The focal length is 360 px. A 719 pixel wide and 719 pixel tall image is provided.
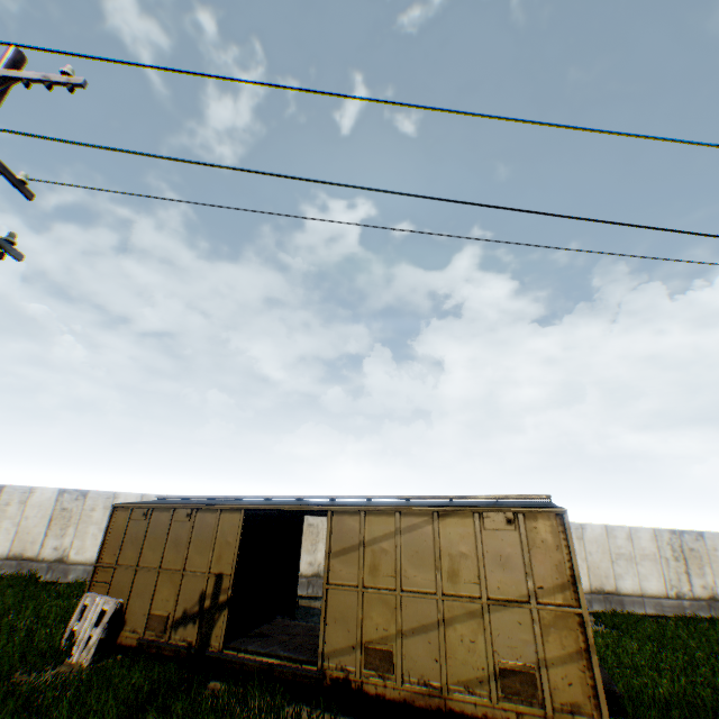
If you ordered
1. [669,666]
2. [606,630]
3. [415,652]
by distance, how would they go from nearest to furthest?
[415,652]
[669,666]
[606,630]

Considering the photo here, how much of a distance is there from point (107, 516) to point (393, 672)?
15133 mm

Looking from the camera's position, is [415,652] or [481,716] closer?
[481,716]

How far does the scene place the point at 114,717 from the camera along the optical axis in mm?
6320

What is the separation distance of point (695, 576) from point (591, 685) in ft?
55.8

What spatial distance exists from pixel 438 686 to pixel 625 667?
705cm

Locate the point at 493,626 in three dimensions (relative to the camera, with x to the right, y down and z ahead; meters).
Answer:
(2.52, 5.01, 6.75)

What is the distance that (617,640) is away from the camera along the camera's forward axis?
12016 millimetres

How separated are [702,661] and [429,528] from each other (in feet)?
32.4

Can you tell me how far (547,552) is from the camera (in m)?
6.91

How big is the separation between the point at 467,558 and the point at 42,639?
1134 cm

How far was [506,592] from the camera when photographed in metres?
6.89

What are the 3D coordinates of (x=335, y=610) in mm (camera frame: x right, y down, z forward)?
(-529, 5495, 7867)

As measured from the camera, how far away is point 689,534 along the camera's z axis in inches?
693

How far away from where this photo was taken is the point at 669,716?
803cm

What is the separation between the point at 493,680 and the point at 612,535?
1499 centimetres

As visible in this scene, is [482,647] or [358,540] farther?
[358,540]

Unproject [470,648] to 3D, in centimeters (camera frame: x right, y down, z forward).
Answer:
(208, 543, 674)

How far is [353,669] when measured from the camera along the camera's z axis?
287 inches

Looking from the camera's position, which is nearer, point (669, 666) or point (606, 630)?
point (669, 666)

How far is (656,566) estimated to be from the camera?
1700 centimetres

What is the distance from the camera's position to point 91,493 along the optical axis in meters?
16.5

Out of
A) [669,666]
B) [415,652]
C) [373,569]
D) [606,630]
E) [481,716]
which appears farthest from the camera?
[606,630]
